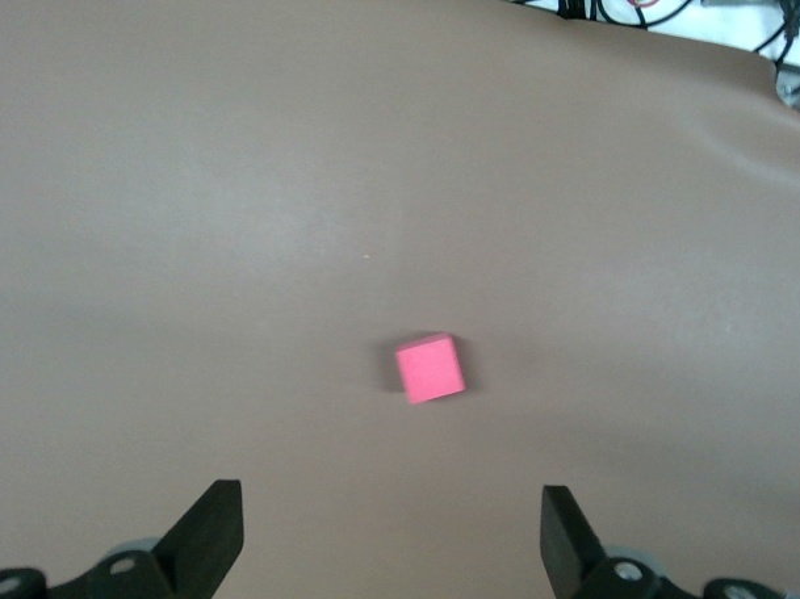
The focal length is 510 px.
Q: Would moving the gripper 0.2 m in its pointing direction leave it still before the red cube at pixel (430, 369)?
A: Yep.
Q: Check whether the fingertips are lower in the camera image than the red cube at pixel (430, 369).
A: Yep.
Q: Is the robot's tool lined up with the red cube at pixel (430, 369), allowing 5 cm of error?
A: Yep.
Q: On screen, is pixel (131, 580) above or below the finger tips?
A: Below.
